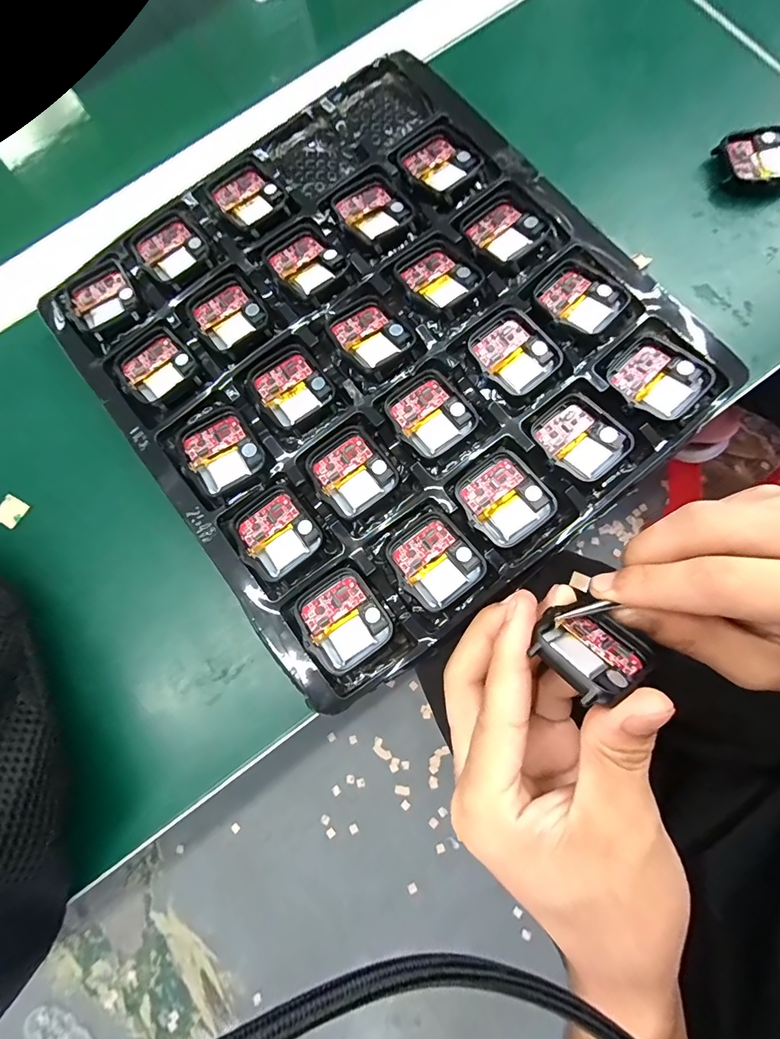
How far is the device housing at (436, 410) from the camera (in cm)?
22.1
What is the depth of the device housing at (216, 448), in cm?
21.9
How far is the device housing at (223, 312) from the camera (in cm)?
23.3
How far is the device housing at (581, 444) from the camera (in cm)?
21.3
